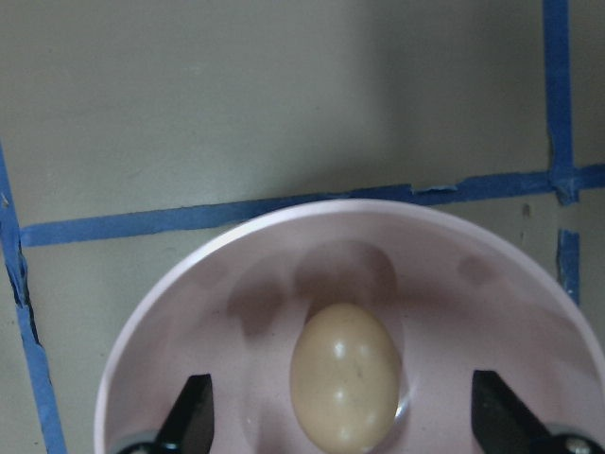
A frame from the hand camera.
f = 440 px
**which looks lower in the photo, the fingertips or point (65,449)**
Point (65,449) is lower in the photo.

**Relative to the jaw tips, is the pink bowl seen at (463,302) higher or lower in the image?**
In the image, the pink bowl seen at (463,302) appears higher than the jaw tips.

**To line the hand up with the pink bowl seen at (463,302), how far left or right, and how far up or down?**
0.047 m to the right and 0.030 m up, roughly.

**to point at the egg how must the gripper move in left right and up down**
0.002 m to the right and 0.007 m up, roughly.

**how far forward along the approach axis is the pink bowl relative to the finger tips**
0.006 m ahead.

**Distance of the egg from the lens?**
Close to 0.159 m.

